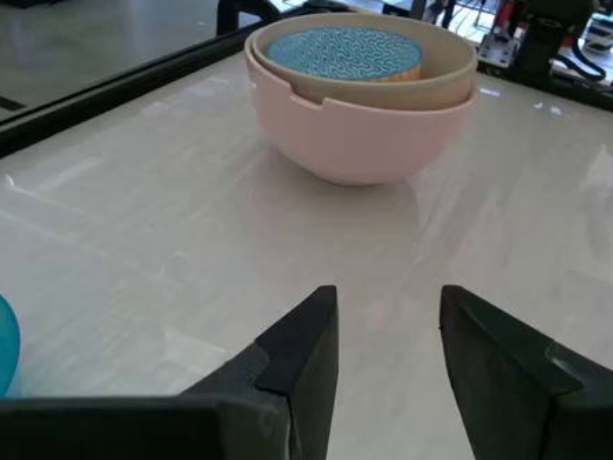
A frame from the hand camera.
<question>From the camera, how far is the spot at pixel x=160, y=384?
(A) 3.7 inches
(B) 13.1 inches
(C) 8.6 inches
(D) 5.7 inches</question>
<answer>(C) 8.6 inches</answer>
<question>Quick one: how much further out is the spot at pixel x=499, y=51 than the spot at pixel x=548, y=192?
(A) 6.3 inches
(B) 9.7 inches</question>
<answer>(B) 9.7 inches</answer>
<question>camera to the spot at pixel x=582, y=351 distance pls
(A) 10.4 inches
(B) 6.8 inches</question>
<answer>(A) 10.4 inches</answer>
<question>distance from camera to the spot at pixel x=164, y=13?
(A) 165.4 inches
(B) 101.8 inches</question>
<answer>(B) 101.8 inches</answer>
<question>Guess how far the spot at pixel x=233, y=371 is from the lens.
(A) 2.6 inches
(B) 1.6 inches</question>
<answer>(A) 2.6 inches</answer>
<question>Where along the depth axis is the spot at pixel x=601, y=427, counting from the camera?
(A) 3.1 inches
(B) 1.8 inches</question>
<answer>(B) 1.8 inches</answer>
